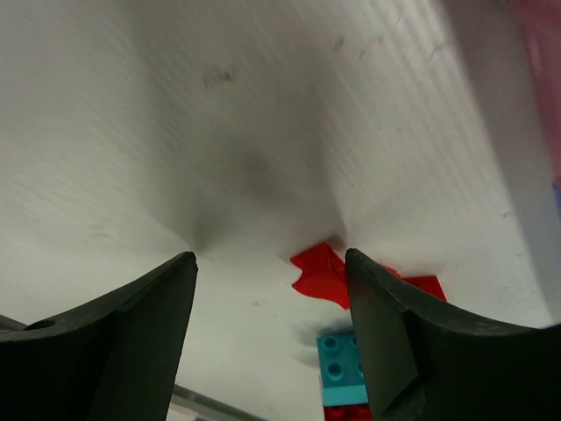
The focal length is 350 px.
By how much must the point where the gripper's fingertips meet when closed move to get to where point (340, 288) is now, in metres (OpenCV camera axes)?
(0.031, 0.015, 0.006)

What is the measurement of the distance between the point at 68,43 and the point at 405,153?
0.109 meters

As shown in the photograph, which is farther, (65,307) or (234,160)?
(65,307)

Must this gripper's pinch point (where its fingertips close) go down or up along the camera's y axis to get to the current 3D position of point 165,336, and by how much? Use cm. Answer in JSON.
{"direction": "down", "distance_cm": 2.0}

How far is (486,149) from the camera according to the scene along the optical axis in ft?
0.403

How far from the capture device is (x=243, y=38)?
95mm

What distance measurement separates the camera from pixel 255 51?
0.097m

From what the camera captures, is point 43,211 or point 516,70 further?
point 43,211

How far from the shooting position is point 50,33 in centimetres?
9.2

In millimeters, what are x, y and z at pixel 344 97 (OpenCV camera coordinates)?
(20, -36, 108)

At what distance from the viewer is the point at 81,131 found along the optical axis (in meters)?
0.112

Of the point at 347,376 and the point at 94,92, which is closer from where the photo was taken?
the point at 94,92

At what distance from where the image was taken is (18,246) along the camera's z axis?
14.9cm

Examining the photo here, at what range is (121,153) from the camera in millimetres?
119

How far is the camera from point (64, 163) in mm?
120

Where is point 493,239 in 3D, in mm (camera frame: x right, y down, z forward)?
(96, 12, 156)

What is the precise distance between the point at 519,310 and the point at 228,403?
0.754 feet

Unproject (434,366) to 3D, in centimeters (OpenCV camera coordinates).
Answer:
(2.8, 2.8, 6.2)

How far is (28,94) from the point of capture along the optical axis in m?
0.103

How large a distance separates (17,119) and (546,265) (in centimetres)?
23.2

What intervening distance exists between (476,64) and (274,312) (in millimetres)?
148

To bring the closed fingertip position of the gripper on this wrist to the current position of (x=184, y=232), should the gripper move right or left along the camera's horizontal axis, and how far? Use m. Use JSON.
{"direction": "left", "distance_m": 0.036}

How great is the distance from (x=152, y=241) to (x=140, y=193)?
2.7 cm

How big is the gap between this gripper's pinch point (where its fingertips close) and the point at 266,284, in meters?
0.030

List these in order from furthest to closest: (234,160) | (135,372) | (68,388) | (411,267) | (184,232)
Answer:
(411,267) → (184,232) → (234,160) → (135,372) → (68,388)

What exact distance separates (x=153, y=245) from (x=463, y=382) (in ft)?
0.423

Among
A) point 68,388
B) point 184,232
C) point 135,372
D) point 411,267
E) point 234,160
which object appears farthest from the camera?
point 411,267
